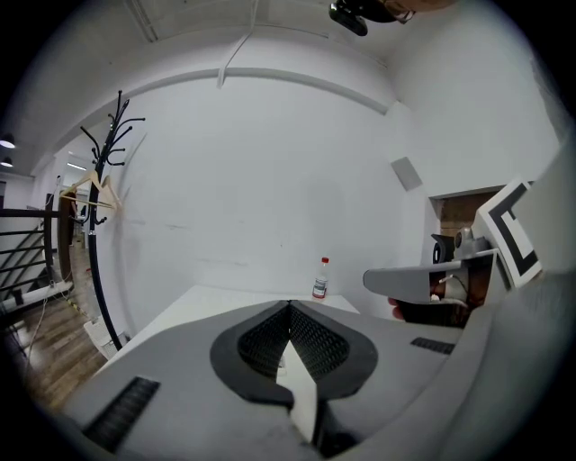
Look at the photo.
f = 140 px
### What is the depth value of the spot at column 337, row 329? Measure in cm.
6.0 cm from the camera.

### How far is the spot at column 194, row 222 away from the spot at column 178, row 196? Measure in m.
I get 0.184 m.

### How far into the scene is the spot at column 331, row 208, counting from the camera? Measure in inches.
28.6 in or so.

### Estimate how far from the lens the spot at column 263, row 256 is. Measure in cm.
The spot at column 263, row 256 sits about 67.9 cm away.

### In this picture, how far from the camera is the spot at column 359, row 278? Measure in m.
Maybe 0.753 m.

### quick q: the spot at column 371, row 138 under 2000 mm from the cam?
yes

